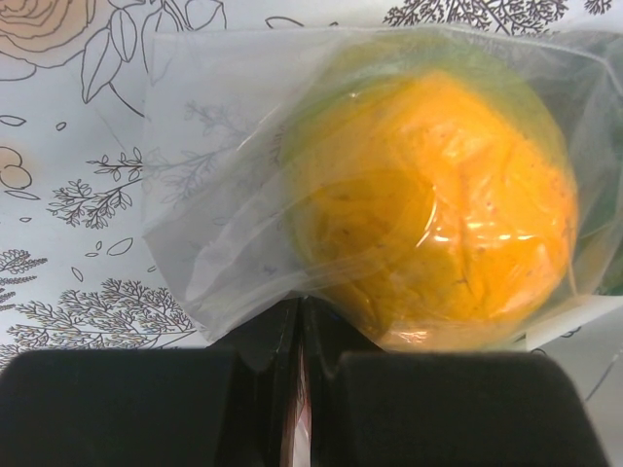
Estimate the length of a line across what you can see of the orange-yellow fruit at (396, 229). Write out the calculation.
Physical size: about 6.5 cm
Endpoints: (313, 275), (550, 145)
Size in pixels = sqrt((550 - 313)^2 + (275 - 145)^2) = 270 px
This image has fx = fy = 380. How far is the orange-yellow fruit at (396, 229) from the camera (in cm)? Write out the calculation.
Distance from the camera = focal length * physical size / size in pixels = 380 * 6.5 / 270 = 9.1 cm
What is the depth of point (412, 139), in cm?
8.3
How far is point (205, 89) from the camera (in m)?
0.098
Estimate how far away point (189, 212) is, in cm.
12.3
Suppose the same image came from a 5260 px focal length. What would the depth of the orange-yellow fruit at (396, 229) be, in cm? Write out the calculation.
Distance from the camera = focal length * physical size / size in pixels = 5260 * 6.5 / 270 = 126.6 cm
